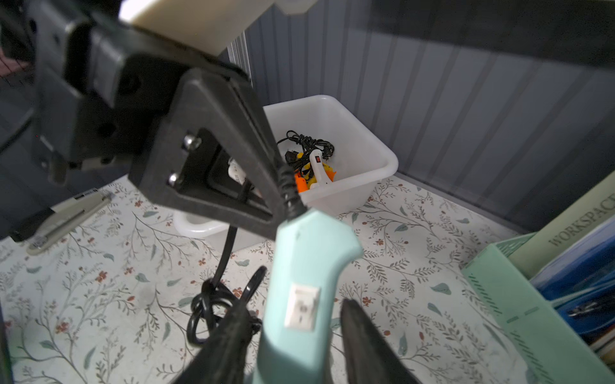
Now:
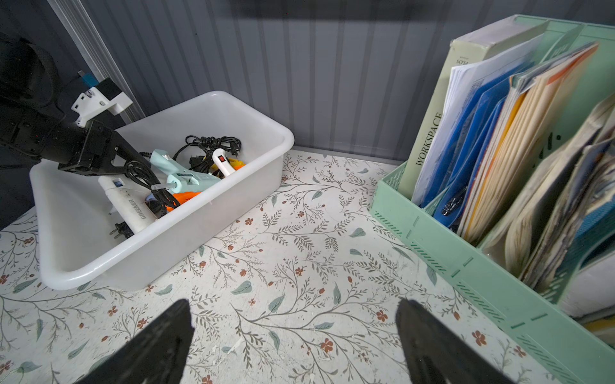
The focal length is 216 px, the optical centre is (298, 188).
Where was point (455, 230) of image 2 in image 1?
[589, 345]
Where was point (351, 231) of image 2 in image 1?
[433, 283]
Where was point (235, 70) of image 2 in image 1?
[351, 80]
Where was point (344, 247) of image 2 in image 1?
[421, 297]
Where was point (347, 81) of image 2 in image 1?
[474, 118]
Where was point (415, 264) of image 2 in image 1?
[510, 358]
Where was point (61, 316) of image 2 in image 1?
[168, 248]
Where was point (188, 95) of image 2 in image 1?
[298, 92]
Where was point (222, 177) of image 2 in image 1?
[312, 178]
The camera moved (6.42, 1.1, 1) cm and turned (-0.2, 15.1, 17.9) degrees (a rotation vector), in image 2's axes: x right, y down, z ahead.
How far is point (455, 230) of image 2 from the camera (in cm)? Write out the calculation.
In image 1: (589, 345)
Lens distortion: small, but non-square pixels can throw off triangulation
Depth ≈ 37.8 cm
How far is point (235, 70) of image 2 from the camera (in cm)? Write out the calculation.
In image 1: (351, 80)
Lens distortion: small, but non-square pixels can throw off triangulation
Depth ≈ 55.8 cm
